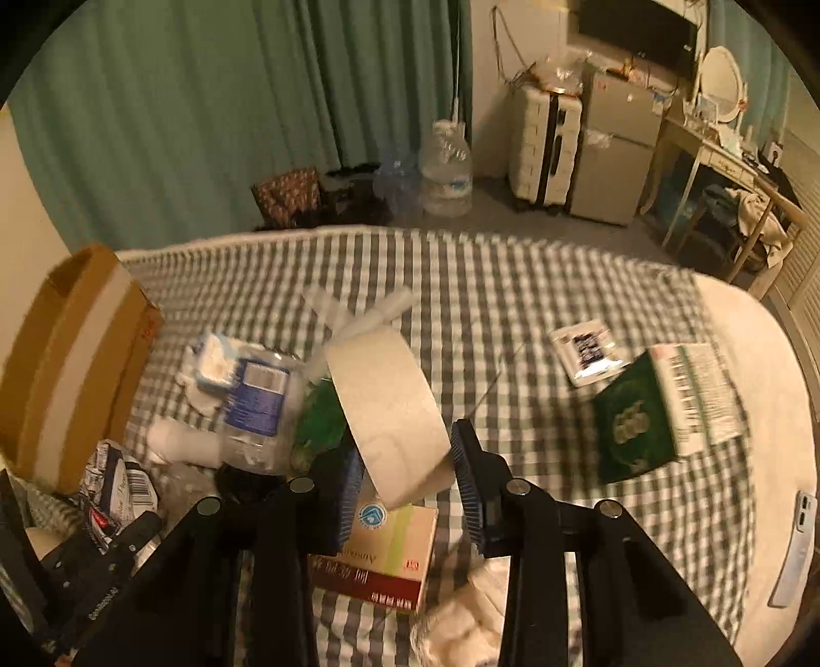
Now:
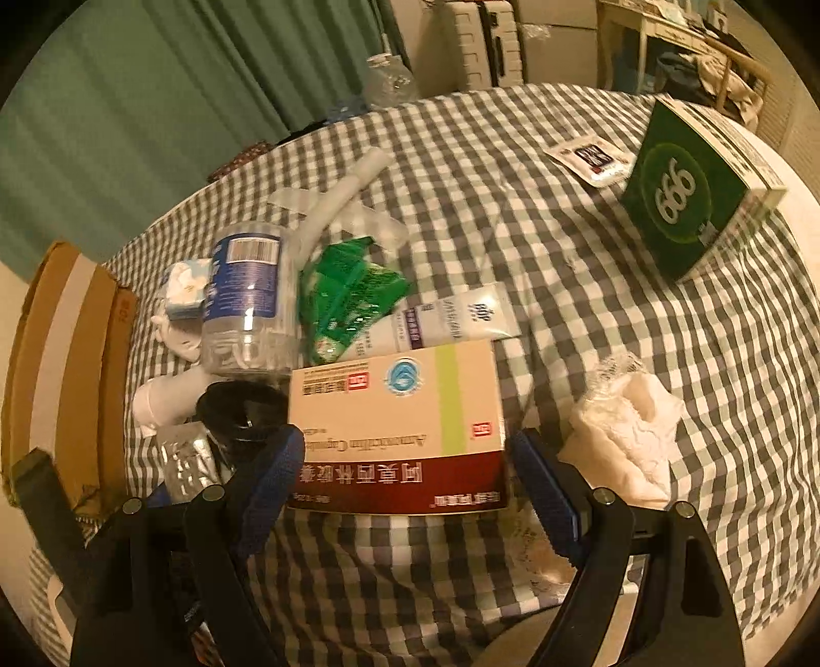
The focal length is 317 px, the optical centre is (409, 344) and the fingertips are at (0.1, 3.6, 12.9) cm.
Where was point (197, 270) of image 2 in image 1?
[228, 351]
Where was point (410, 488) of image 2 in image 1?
[357, 583]
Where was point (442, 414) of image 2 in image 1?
[390, 548]
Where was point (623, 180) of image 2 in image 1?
[603, 380]
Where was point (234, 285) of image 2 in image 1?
[248, 405]
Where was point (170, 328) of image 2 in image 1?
[196, 389]
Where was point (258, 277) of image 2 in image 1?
[266, 403]
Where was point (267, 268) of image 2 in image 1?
[275, 397]
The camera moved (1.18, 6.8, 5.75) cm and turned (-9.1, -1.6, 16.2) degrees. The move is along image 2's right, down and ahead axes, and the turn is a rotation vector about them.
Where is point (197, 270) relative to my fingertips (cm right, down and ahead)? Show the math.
Same point in image 1: (228, 351)
Lens distortion: too large to triangulate
Estimated depth ~ 20.3 cm
Right of the camera ~ -16.6 cm
Down from the camera ~ -5.8 cm
From the fingertips = (right, down, depth) - fingertips = (-16.6, -5.8, 20.3) - (0.1, 3.6, 12.9) = (-16.7, -9.4, 7.4) cm
Would closing now pinch that exact spot? no
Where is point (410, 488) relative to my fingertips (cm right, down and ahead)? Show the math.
Same point in image 1: (357, 583)
Lens distortion: too large to triangulate
Estimated depth ~ 11.9 cm
Right of the camera ~ 0.0 cm
Down from the camera ~ 5.8 cm
From the fingertips = (right, down, depth) - fingertips = (0.0, 5.8, 11.9) - (0.1, 3.6, 12.9) = (-0.1, 2.2, -1.0) cm
Would closing now pinch that exact spot? no
